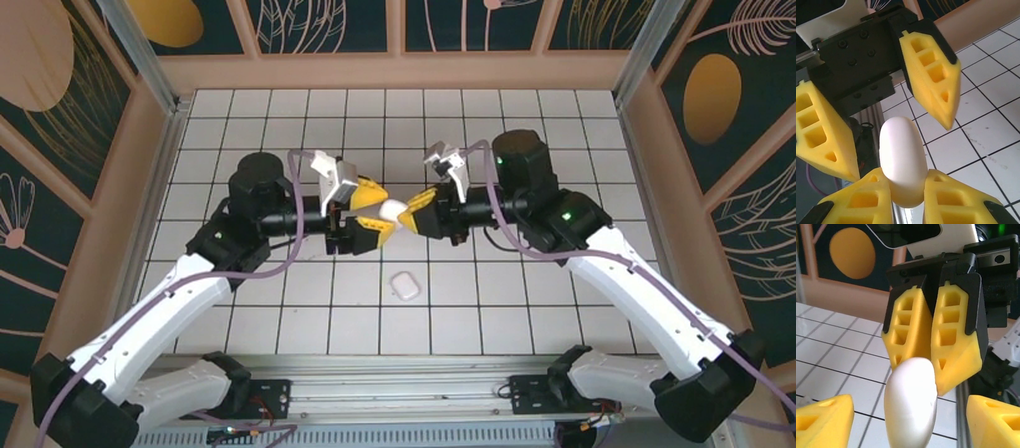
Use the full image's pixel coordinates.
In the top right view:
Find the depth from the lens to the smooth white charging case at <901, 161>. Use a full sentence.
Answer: In camera coordinates, the smooth white charging case at <901, 161> has a depth of 7.9 centimeters.
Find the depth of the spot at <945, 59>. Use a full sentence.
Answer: In camera coordinates, the spot at <945, 59> has a depth of 11.3 centimeters.
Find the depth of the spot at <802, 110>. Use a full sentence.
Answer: In camera coordinates, the spot at <802, 110> has a depth of 10.4 centimeters.
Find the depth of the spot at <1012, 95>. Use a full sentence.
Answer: In camera coordinates, the spot at <1012, 95> has a depth of 47.0 centimeters.
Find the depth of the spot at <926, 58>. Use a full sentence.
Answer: In camera coordinates, the spot at <926, 58> has a depth of 11.7 centimeters.
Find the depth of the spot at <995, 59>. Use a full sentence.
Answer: In camera coordinates, the spot at <995, 59> has a depth of 57.9 centimeters.
